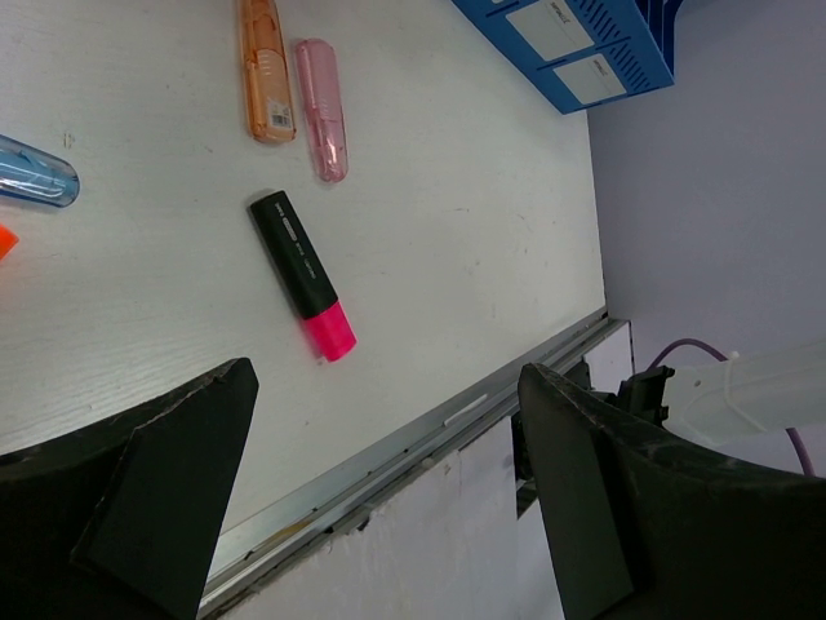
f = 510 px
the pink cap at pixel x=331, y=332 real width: 23 millimetres
